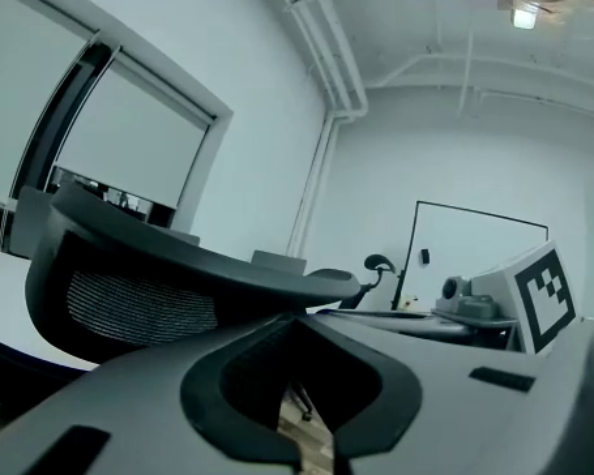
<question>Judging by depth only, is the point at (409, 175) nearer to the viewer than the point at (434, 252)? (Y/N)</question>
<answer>N</answer>
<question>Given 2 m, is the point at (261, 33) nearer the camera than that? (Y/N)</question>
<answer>Y</answer>
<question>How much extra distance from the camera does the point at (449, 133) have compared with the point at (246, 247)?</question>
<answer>Taking the point at (246, 247) as the reference, the point at (449, 133) is farther away by 0.28 m.</answer>
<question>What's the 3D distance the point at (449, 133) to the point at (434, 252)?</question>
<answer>The distance separating the point at (449, 133) and the point at (434, 252) is roughly 1.38 m.</answer>
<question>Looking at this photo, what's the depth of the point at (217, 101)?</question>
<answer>The camera is separated from the point at (217, 101) by 0.90 m.</answer>
